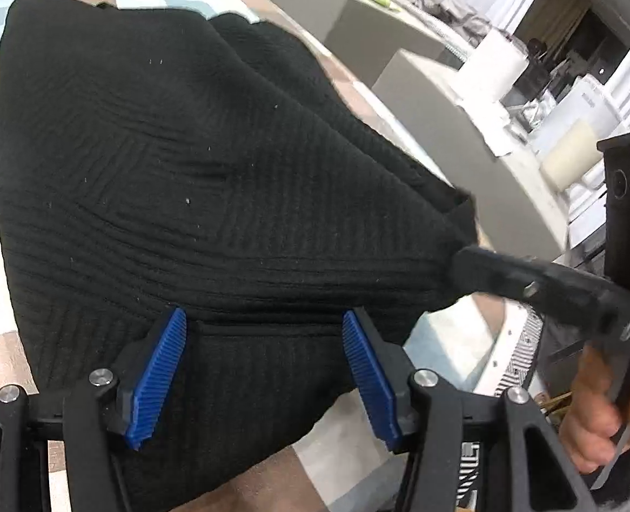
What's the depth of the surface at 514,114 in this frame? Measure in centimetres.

58.5 centimetres from the camera.

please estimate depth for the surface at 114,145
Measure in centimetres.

Depth: 14.5 centimetres.

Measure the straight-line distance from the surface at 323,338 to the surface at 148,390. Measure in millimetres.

approx 86 millimetres

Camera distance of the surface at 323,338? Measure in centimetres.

The depth is 14.4 centimetres.

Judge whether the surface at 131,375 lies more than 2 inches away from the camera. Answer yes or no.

Yes.

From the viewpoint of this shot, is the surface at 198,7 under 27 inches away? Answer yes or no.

Yes.

